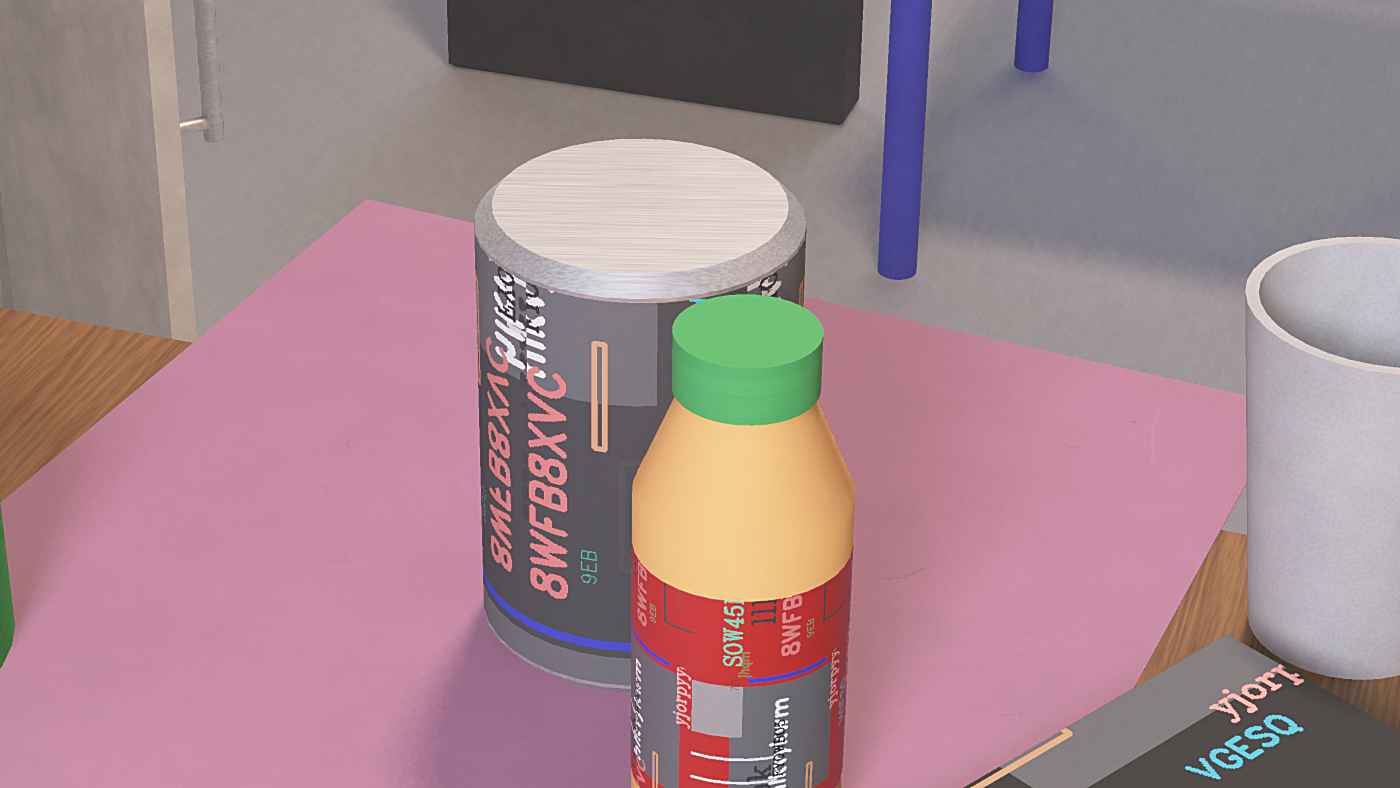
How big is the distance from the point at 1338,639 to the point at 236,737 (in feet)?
0.83

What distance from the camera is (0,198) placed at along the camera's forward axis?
183.6cm

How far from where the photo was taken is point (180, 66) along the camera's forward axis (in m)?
2.46

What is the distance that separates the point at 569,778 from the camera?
0.68m

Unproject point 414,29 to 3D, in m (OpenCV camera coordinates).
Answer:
(-0.236, -0.302, 2.526)

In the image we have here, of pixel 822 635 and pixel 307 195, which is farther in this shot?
pixel 307 195

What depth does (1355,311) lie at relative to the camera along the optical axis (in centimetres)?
72.2

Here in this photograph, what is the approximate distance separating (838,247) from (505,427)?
153.3 cm

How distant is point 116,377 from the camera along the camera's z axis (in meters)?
0.83

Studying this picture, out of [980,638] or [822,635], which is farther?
[980,638]

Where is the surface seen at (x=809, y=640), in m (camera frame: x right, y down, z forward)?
(0.022, 0.050, 0.620)

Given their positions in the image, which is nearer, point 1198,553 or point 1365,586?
point 1365,586

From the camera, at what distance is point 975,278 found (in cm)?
216.5

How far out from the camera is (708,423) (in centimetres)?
60.2

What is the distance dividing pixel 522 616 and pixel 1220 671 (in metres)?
0.16

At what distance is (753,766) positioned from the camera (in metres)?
0.63

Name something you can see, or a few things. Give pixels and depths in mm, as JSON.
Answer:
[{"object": "can", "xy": [598, 367], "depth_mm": 658}]

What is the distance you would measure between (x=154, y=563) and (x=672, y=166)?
6.59 inches
